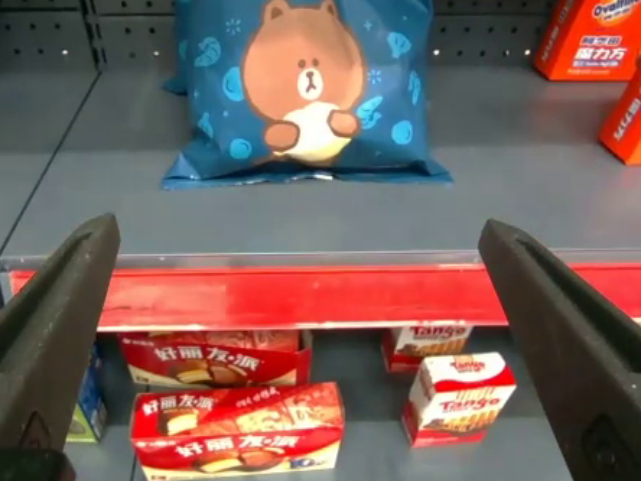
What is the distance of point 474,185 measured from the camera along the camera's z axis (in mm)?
357

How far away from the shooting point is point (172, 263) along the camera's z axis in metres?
0.28

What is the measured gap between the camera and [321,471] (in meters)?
0.54

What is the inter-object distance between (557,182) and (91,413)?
1.766 ft

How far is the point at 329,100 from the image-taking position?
1.114 ft

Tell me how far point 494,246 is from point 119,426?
22.71 inches

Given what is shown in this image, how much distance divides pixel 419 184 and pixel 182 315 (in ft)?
0.63

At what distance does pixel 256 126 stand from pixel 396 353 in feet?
1.32

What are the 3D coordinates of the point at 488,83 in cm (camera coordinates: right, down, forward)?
(16.5, -15.7, 49.1)

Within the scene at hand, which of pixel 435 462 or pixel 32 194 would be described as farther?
pixel 435 462

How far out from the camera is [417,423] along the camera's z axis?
55.3 cm

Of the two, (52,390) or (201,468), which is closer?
(52,390)

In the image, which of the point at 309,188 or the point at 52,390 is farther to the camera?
the point at 309,188

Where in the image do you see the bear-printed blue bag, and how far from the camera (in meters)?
(301, 80), 0.328 meters

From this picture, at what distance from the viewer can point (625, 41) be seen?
1.705ft

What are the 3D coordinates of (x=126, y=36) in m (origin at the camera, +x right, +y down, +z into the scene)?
(-0.199, -0.208, 0.464)

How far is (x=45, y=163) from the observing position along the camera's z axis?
345 millimetres

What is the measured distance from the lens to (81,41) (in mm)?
454
